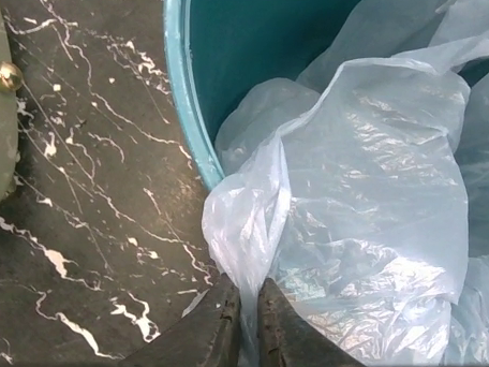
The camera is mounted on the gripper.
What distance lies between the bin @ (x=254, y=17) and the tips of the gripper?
7.8 inches

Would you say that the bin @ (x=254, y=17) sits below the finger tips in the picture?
no

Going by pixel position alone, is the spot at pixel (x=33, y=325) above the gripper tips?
no

